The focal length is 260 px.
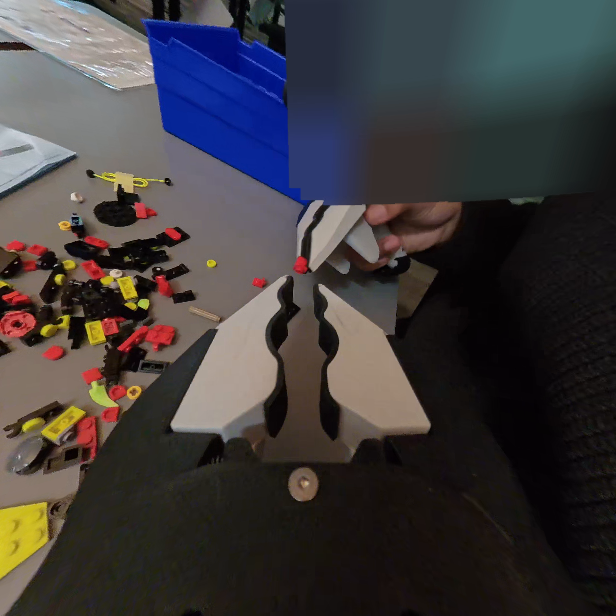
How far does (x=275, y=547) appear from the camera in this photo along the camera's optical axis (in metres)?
0.04

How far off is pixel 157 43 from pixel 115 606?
0.42 metres

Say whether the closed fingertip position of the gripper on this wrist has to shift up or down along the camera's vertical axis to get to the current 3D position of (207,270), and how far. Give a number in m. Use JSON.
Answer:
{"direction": "up", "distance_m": 0.020}

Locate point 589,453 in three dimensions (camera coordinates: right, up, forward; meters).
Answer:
(0.099, -0.051, 0.091)

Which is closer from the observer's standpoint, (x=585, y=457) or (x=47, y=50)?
(x=585, y=457)

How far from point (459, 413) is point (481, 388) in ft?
0.44

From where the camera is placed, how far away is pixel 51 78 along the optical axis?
0.32 metres

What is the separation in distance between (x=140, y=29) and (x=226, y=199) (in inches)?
143.40

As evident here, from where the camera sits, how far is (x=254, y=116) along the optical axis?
0.978 feet

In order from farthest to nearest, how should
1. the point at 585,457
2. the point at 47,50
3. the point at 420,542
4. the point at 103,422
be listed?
the point at 47,50, the point at 103,422, the point at 585,457, the point at 420,542

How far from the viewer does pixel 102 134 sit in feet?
0.97

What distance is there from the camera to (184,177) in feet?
1.00

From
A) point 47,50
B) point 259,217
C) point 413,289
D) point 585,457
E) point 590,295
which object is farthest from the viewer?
point 413,289

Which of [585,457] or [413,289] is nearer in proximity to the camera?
[585,457]

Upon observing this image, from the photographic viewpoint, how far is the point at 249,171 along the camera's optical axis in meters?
0.35

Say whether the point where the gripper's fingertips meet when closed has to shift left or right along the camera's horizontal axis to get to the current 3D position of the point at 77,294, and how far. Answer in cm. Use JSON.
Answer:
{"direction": "left", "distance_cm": 16.1}

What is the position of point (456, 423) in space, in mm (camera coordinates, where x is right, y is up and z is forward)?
(37, -29, 65)

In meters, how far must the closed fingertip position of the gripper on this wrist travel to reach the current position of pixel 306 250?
0.04

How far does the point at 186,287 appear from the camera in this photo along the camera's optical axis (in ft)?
0.72

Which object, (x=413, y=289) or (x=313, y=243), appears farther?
(x=413, y=289)

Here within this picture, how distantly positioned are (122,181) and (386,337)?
30.6 centimetres

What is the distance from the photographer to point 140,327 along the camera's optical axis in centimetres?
18.5

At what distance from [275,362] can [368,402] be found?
0.100ft

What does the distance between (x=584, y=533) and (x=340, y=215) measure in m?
0.19

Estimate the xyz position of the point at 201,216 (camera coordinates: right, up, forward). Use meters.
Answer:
(-0.115, 0.098, 0.278)

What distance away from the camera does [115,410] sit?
0.493ft

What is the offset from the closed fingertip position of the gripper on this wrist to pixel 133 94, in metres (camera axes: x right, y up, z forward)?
(-0.254, 0.297, 0.224)
